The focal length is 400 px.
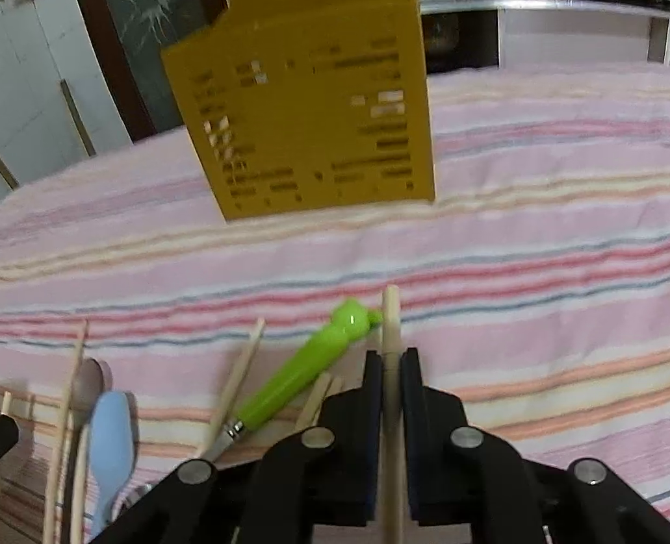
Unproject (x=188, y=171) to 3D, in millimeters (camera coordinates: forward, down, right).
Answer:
(348, -91, -139)

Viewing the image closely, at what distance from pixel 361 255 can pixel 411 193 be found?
6.0cm

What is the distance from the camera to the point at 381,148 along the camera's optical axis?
23.1cm

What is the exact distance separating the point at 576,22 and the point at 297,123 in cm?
104.8

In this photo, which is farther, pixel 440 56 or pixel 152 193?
pixel 440 56

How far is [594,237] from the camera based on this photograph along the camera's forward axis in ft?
0.624

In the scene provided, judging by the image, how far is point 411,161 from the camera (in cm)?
23.5

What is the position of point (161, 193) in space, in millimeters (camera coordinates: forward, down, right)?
(333, -69, -158)

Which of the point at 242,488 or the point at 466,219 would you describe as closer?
the point at 242,488

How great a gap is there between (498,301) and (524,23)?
0.975 metres

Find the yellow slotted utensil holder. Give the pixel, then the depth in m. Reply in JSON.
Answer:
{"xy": [310, 115], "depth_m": 0.220}

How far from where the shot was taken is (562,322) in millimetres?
164

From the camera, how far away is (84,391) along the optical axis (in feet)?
0.637

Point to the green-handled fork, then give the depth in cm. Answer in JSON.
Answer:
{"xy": [300, 383], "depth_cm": 17.2}

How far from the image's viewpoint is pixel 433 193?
0.249 meters

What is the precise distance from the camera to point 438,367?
0.550 feet

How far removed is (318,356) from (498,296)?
91 millimetres

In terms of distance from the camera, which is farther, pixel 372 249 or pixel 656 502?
pixel 372 249

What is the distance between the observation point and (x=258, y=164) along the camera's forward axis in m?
0.248
